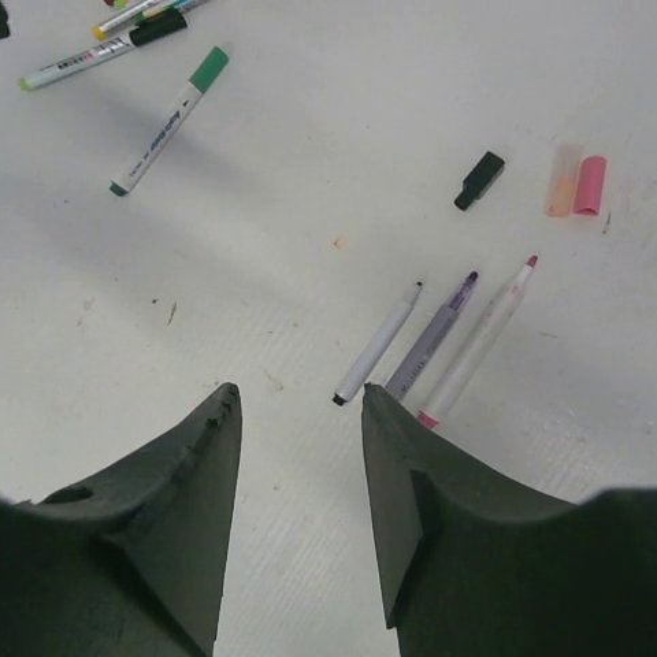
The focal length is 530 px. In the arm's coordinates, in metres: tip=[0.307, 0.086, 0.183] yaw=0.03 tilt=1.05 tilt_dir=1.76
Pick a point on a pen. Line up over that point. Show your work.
Pen: at (362, 368)
Where the gripper would land: (383, 403)
Gap right in the picture: about -0.012 m
Gap up in the picture: about 0.020 m
Picture right, in the arm's axes = (cos(yaw), sin(yaw)) = (cos(0.03), sin(0.03)) = (1.000, 0.030)
Picture up, in the arm's axes = (-sin(yaw), cos(yaw)) = (-0.030, 1.000)
Move = gap right * picture right + gap up * picture up = -0.012 * (1.000, 0.030) + 0.020 * (-0.030, 1.000) = (-0.013, 0.020) m
Goal = tip + move = (0.307, 0.086) + (-0.013, 0.020) = (0.294, 0.106) m
Length of the move = sqrt((-0.013)^2 + 0.020^2) = 0.024 m
Lined up before the move (within 0.02 m)? 0.024 >= 0.02, so no
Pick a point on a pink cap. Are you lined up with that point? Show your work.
Pink cap: at (593, 171)
Where the gripper would land: (383, 403)
Gap right in the picture: about 0.117 m
Gap up in the picture: about 0.124 m
Picture right, in the arm's axes = (cos(yaw), sin(yaw)) = (cos(0.03), sin(0.03)) = (1.000, 0.030)
Picture up, in the arm's axes = (-sin(yaw), cos(yaw)) = (-0.030, 1.000)
Move = gap right * picture right + gap up * picture up = 0.117 * (1.000, 0.030) + 0.124 * (-0.030, 1.000) = (0.113, 0.128) m
Goal = tip + move = (0.307, 0.086) + (0.113, 0.128) = (0.420, 0.214) m
Length of the move = sqrt(0.113^2 + 0.128^2) = 0.171 m
Lined up (within 0.02 m)? 0.171 >= 0.02, so no
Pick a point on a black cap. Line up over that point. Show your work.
Black cap: at (489, 167)
Where the gripper would land: (383, 403)
Gap right in the picture: about 0.064 m
Gap up in the picture: about 0.131 m
Picture right, in the arm's axes = (cos(yaw), sin(yaw)) = (cos(0.03), sin(0.03)) = (1.000, 0.030)
Picture up, in the arm's axes = (-sin(yaw), cos(yaw)) = (-0.030, 1.000)
Move = gap right * picture right + gap up * picture up = 0.064 * (1.000, 0.030) + 0.131 * (-0.030, 1.000) = (0.060, 0.133) m
Goal = tip + move = (0.307, 0.086) + (0.060, 0.133) = (0.367, 0.219) m
Length of the move = sqrt(0.060^2 + 0.133^2) = 0.146 m
Lined up before the move (within 0.02 m)? 0.146 >= 0.02, so no
